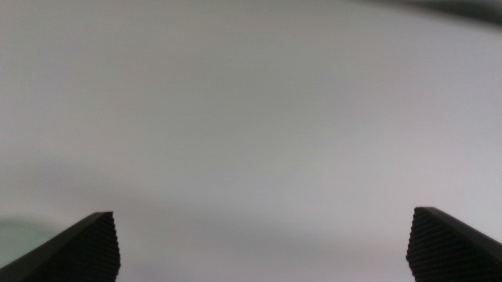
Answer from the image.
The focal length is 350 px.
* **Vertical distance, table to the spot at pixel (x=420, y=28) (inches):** 0.0
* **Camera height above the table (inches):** 12.1
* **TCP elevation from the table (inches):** 7.3
